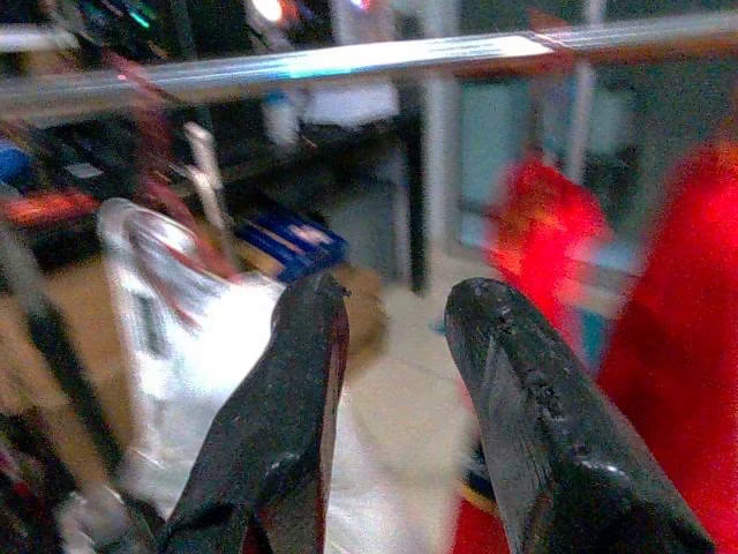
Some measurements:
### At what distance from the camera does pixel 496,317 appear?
3.2 in

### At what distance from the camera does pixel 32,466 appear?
34.8 in

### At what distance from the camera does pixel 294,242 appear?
42.7 in

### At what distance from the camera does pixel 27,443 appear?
33.4 in

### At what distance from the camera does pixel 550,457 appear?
2.3 in

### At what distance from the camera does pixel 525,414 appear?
2.6 in

